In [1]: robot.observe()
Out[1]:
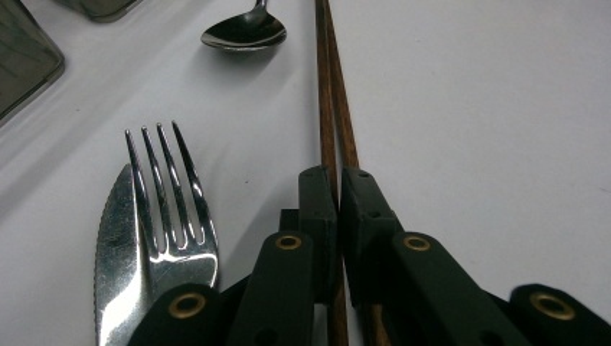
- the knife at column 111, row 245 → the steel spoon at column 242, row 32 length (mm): 100
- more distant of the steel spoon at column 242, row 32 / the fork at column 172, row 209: steel spoon
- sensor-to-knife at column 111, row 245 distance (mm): 100
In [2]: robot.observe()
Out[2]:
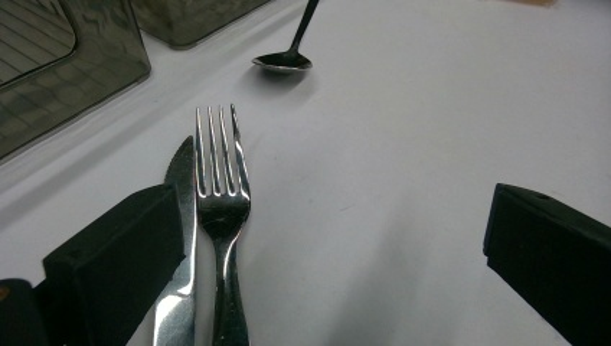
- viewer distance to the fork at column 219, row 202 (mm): 137
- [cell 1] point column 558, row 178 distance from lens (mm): 131
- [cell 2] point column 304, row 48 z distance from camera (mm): 222
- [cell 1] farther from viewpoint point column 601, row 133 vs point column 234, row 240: point column 601, row 133
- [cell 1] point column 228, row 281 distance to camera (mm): 104
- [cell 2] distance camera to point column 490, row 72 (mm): 229
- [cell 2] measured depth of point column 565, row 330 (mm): 67
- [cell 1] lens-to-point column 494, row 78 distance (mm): 153
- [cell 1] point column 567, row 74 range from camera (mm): 158
